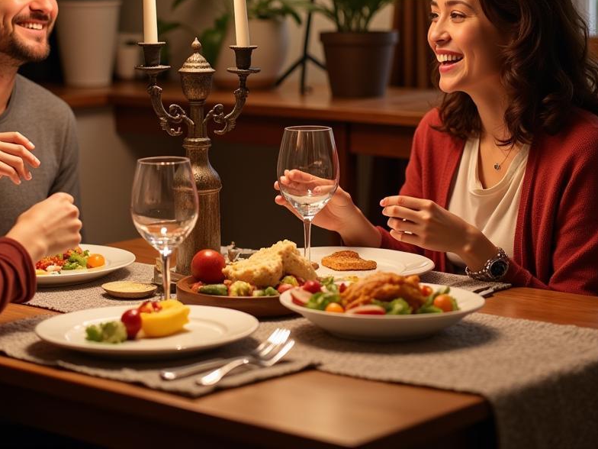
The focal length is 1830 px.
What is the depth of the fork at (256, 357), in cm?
233.5
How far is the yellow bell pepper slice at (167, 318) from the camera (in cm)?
238.6
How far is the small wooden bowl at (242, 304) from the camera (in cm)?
254.6
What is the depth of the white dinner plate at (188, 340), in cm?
239.5
